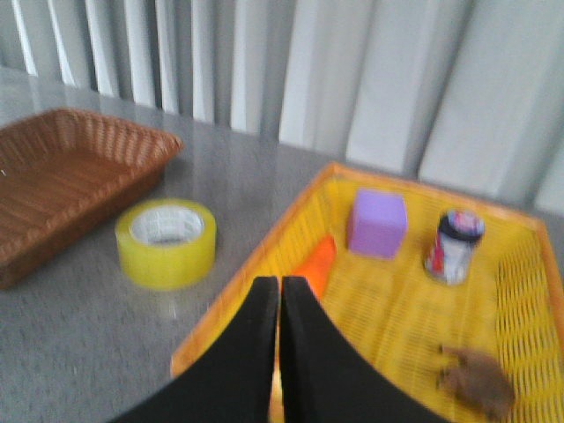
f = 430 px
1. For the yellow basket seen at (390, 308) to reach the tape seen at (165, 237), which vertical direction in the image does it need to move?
up
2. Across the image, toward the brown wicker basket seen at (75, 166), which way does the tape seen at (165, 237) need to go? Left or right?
left
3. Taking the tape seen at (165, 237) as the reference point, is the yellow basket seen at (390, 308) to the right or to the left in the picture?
right
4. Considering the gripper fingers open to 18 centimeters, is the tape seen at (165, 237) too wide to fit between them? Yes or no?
no
